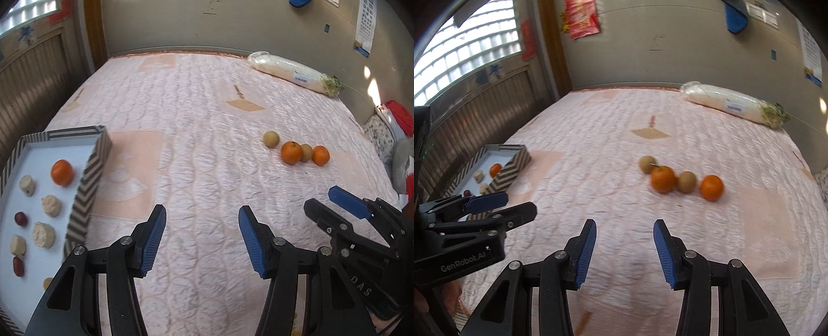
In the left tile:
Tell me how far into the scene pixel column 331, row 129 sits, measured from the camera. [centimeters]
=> 29.9 centimeters.
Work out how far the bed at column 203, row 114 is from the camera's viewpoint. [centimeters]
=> 26.6 centimeters.
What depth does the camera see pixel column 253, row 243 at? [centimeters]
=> 8.3 centimeters.
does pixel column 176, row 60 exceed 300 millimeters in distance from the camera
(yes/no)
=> Yes.
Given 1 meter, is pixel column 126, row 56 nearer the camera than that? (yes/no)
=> Yes.
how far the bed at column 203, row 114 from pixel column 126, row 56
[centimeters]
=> 47.0 centimeters.
